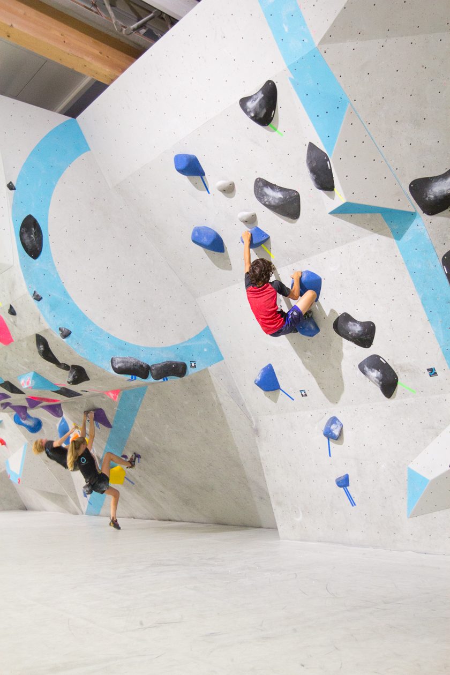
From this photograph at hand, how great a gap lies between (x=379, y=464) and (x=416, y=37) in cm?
228

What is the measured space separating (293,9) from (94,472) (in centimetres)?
419

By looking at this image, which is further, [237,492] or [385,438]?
[237,492]

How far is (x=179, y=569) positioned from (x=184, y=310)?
1881 millimetres

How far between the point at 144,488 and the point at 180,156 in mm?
3713

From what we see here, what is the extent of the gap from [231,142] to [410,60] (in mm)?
1059

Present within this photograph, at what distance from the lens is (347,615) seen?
83.0 inches

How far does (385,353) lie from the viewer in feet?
10.9

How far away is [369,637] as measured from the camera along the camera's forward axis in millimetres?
1846

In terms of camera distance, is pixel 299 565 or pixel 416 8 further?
pixel 299 565

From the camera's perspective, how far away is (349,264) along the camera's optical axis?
3.29m

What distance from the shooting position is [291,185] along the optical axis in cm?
324

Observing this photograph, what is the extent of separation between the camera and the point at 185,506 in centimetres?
582

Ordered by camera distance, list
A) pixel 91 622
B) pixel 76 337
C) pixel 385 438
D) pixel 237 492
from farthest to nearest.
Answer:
1. pixel 237 492
2. pixel 76 337
3. pixel 385 438
4. pixel 91 622

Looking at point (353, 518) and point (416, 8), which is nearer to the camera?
point (416, 8)

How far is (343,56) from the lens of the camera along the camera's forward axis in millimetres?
2693

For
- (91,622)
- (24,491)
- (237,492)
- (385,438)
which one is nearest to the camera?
(91,622)

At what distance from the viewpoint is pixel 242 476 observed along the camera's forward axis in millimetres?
4949

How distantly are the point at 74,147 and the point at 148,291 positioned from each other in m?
1.11

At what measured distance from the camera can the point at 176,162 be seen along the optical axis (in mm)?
3543

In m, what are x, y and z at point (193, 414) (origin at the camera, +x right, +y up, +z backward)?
(-0.26, -0.63, -4.84)

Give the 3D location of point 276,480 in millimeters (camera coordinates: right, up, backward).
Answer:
(370, -1022, -4281)

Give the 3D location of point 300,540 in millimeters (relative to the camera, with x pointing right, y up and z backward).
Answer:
(529, -1418, -4172)
